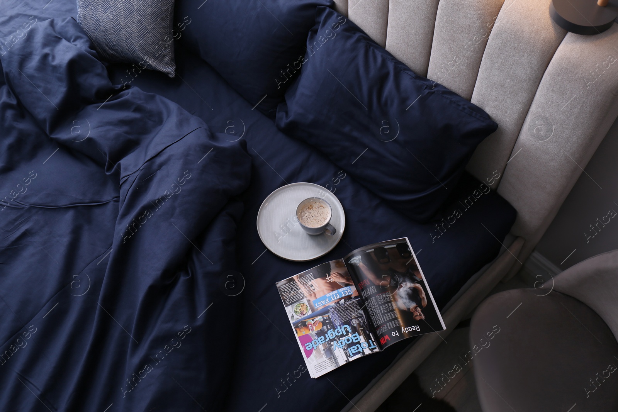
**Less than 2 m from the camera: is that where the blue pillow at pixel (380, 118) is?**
Yep

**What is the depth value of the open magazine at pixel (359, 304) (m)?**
About 1.35 m

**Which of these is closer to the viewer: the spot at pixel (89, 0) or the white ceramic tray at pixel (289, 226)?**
The white ceramic tray at pixel (289, 226)

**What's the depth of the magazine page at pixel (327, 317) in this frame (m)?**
About 1.33 m

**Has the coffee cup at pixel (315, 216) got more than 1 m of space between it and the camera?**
Yep

